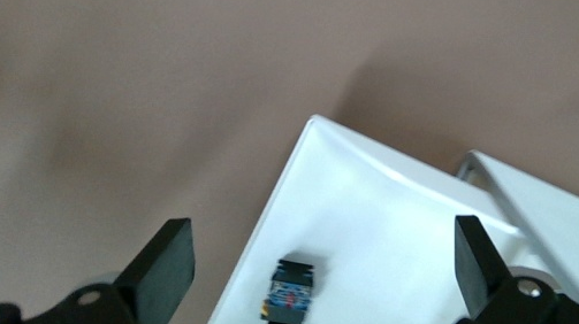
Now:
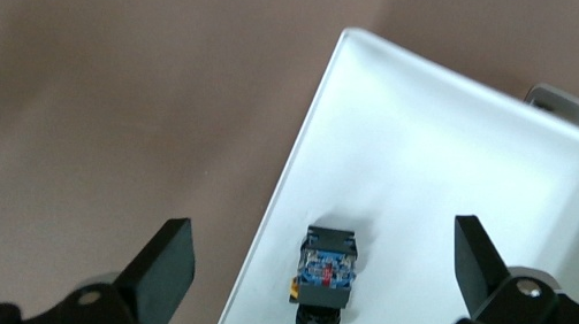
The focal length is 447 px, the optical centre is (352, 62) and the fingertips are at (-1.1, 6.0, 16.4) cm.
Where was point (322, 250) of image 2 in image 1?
[286, 282]
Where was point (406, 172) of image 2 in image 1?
[355, 222]
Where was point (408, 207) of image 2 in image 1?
[355, 248]
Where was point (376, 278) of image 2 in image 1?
[329, 302]
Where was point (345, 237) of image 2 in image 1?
[306, 270]
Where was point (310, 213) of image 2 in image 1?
[280, 249]
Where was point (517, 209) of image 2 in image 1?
[436, 253]
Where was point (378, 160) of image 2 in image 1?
[334, 212]
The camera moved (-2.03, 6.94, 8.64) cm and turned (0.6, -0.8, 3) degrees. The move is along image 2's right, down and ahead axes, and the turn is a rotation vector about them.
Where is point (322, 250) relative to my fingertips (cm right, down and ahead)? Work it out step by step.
Match in image 1: (286, 282)
Lens distortion: small
With the camera's turn undone = (286, 282) rotated by (-0.6, 0.8, -3) degrees = (304, 290)
Shift in y = 290 - 250 = 40 px
Pixels from centre = 290 - 62 = 228 px
Depth = (focal length × move down - pixels from centre × move ahead) / shift = (447 × 6.94 - 228 × 8.64) / 40 = (3102.18 - 1969.92) / 40 = 1132.26 / 40 = 28.3 cm
Right of the camera = (x - centre x) × depth / focal length = (322 - 352) × 28.3 / 447 = -1.9 cm
Down from the camera = (y - centre y) × depth / focal length = (250 - 62) × 28.3 / 447 = 11.9 cm
Offset = (right, down, depth) - fingertips = (-1.9, 11.9, 28.3) - (-1.1, 6.0, 16.4) = (-0.8, 5.9, 11.9) cm
Would closing now pinch that exact spot? no
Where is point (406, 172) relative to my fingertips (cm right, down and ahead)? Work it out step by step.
Match in image 1: (355, 222)
Lens distortion: small
With the camera's turn undone = (355, 222) rotated by (-0.6, 0.8, -3) degrees = (370, 227)
Shift in y = 227 - 172 = 55 px
Pixels from centre = 227 - 62 = 165 px
Depth = (focal length × move down - pixels from centre × move ahead) / shift = (447 × 6.94 - 165 × 8.64) / 55 = (3102.18 - 1425.6) / 55 = 1676.58 / 55 = 30.5 cm
Right of the camera = (x - centre x) × depth / focal length = (406 - 352) × 30.5 / 447 = 3.7 cm
Down from the camera = (y - centre y) × depth / focal length = (172 - 62) × 30.5 / 447 = 7.5 cm
Offset = (right, down, depth) - fingertips = (3.7, 7.5, 30.5) - (-1.1, 6.0, 16.4) = (4.8, 1.5, 14.1) cm
Would closing now pinch that exact spot? no
